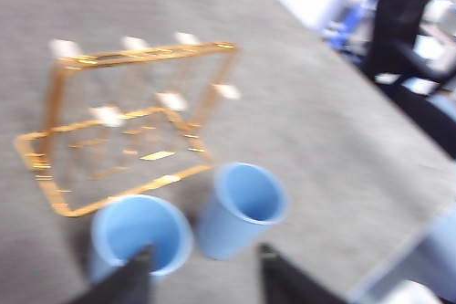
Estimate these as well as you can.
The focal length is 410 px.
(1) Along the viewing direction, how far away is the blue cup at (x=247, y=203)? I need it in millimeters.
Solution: Estimated at 506 mm.
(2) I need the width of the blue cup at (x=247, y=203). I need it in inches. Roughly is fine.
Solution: I'd say 3 in.
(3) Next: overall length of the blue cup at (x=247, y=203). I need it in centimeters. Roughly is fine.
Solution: I'd say 12 cm.
